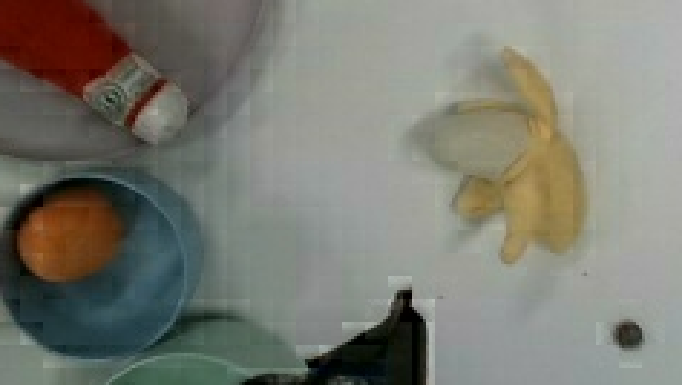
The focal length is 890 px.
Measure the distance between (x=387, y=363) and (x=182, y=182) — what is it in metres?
0.412

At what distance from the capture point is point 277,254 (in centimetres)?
53.4

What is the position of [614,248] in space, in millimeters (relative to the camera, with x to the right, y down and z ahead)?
(163, 34, 515)

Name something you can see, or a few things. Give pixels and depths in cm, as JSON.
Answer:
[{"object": "banana", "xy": [516, 173], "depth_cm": 50.4}, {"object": "blue bowl", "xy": [145, 283], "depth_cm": 51.9}, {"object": "orange ball", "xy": [70, 237], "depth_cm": 47.1}]

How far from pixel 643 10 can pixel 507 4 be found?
3.25 inches

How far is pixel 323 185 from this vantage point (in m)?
0.532

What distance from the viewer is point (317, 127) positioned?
533 mm

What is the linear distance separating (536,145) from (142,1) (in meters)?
0.235

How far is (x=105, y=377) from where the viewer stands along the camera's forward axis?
53.6cm

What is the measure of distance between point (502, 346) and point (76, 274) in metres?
0.239

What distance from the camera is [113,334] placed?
1.657 ft

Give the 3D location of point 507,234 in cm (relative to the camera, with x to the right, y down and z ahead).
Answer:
(9.8, 2.5, 51.4)

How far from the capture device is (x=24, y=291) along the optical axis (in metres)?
0.502

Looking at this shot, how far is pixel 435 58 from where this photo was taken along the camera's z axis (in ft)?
1.732

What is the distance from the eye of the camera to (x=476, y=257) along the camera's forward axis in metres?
0.522
